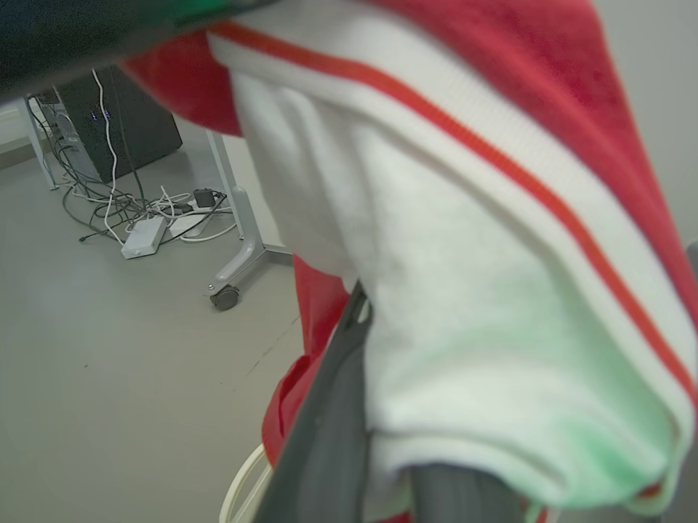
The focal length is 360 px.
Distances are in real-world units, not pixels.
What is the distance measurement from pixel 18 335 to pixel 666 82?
55.92 inches

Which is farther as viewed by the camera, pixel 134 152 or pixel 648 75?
pixel 134 152

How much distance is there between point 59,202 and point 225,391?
144.9cm

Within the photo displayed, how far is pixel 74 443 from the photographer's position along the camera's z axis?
2.174 feet

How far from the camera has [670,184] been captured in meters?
0.490

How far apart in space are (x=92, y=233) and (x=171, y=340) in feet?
2.485

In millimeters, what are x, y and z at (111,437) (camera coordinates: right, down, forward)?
(-420, 313, 663)

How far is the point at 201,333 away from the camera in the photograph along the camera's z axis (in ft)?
2.787

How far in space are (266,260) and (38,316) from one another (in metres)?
0.592

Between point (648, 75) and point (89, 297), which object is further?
point (89, 297)

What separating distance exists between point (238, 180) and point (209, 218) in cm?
47.1

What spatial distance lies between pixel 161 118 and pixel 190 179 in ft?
1.807

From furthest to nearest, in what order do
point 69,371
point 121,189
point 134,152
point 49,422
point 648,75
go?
point 134,152 → point 121,189 → point 69,371 → point 49,422 → point 648,75

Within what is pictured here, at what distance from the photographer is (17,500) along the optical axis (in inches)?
23.12

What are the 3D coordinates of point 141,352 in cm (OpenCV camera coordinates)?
(-45.4, 20.1, 82.5)

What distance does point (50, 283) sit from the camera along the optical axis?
1112mm

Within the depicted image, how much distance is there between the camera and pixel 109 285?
3.481 feet

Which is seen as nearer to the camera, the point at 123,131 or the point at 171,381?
the point at 171,381

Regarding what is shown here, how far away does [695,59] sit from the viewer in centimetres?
39.9

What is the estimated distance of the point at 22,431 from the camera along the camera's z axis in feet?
2.296

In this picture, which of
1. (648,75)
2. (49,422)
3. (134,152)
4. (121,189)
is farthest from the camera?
(134,152)

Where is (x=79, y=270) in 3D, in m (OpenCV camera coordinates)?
(-0.814, 0.028, 1.148)

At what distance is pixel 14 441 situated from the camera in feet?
2.240
